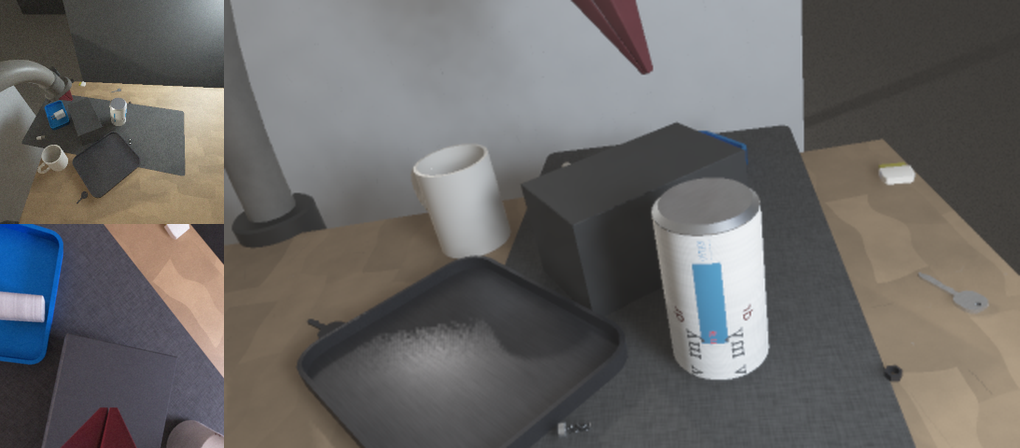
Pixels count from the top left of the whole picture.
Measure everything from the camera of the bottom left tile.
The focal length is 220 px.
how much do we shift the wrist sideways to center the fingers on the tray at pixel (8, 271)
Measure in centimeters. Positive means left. 11.6
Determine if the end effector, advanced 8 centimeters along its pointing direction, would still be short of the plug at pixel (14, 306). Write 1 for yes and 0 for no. 1
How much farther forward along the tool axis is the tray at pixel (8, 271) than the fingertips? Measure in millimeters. 139
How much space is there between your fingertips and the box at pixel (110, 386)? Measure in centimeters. 6.4
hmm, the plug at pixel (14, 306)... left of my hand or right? left
